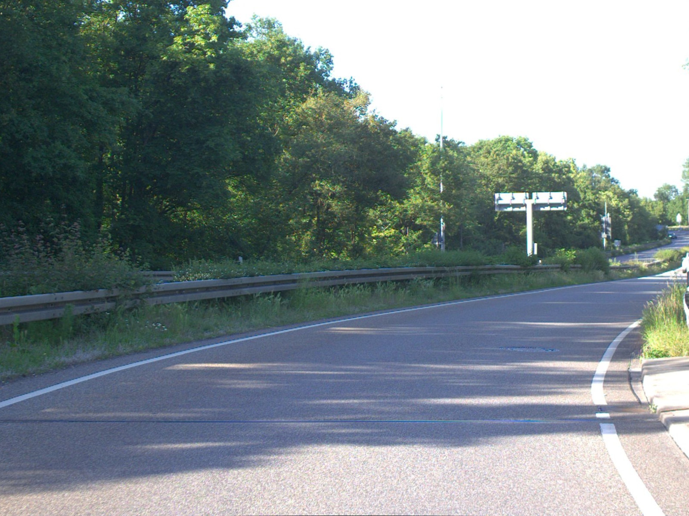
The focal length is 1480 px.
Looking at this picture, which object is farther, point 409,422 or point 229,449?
point 409,422

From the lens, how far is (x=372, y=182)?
71.1 meters

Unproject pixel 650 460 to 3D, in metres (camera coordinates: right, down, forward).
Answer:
(2.22, 1.46, 10.70)

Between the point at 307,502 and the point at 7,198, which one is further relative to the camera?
the point at 7,198

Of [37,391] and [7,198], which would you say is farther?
[7,198]

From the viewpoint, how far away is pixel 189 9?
168 feet

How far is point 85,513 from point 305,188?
55002 mm

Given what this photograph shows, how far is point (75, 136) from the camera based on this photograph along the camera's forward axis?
3964 centimetres

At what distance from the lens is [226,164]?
162 feet

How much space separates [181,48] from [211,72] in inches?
93.7

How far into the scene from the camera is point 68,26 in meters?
40.4

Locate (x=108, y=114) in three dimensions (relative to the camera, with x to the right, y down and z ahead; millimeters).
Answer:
(-6572, -3984, 41128)

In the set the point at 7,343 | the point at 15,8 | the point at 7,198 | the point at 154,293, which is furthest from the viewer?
the point at 7,198

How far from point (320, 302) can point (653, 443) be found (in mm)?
16953

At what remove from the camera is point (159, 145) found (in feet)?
163

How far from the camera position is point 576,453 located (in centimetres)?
1094

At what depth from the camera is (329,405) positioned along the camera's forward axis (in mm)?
13363

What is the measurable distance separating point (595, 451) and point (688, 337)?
29.7 ft

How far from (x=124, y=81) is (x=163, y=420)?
39.0 m

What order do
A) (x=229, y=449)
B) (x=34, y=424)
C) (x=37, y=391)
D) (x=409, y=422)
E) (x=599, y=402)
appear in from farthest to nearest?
(x=599, y=402) → (x=37, y=391) → (x=409, y=422) → (x=34, y=424) → (x=229, y=449)

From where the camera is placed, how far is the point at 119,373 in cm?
1547

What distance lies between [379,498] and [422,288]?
100 ft

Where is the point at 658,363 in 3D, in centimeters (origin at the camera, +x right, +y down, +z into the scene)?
(403, 134, 1893)
